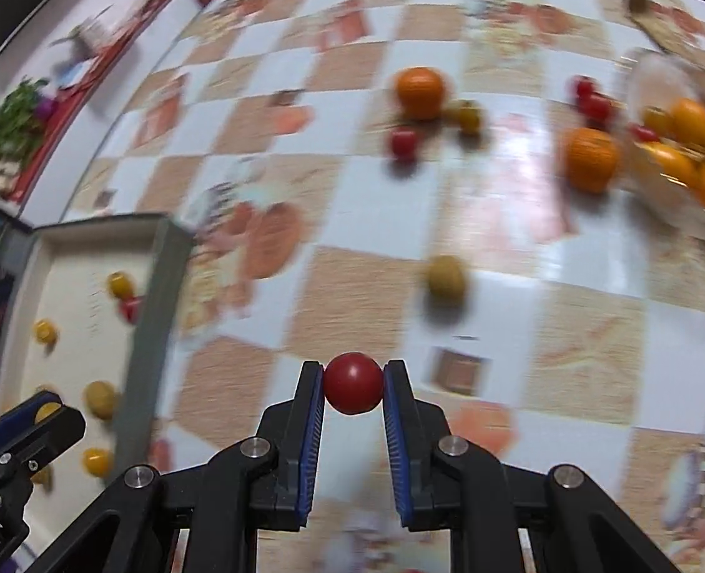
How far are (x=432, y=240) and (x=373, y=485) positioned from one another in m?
0.13

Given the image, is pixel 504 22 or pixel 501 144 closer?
pixel 501 144

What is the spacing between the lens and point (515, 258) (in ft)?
0.62

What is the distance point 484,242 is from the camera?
7.76 inches

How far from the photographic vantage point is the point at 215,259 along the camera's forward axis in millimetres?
247

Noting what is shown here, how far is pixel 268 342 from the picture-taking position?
0.21 metres

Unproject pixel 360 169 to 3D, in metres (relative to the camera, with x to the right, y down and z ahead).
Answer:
(0.005, -0.075, 0.238)

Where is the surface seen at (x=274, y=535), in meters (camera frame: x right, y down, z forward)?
(-0.042, 0.134, 0.173)

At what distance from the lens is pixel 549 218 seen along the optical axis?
0.19 metres

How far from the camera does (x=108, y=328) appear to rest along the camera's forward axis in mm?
250

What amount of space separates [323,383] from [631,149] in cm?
18.5

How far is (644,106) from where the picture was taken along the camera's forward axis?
0.568 feet

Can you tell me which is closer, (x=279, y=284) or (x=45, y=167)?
(x=279, y=284)

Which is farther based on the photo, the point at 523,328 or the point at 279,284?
the point at 279,284

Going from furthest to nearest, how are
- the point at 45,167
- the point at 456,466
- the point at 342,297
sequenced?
the point at 45,167 > the point at 342,297 > the point at 456,466

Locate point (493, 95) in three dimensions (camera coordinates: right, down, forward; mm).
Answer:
(98, -131, 229)

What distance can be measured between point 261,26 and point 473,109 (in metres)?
0.30

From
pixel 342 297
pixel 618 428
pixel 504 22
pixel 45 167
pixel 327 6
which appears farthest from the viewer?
pixel 45 167

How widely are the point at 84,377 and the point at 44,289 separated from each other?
0.448ft

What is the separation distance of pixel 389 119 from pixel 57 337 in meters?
0.33

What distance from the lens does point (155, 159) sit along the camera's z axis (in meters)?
0.32

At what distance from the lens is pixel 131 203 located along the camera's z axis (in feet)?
0.99

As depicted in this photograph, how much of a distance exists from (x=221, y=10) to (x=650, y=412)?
60.1 cm
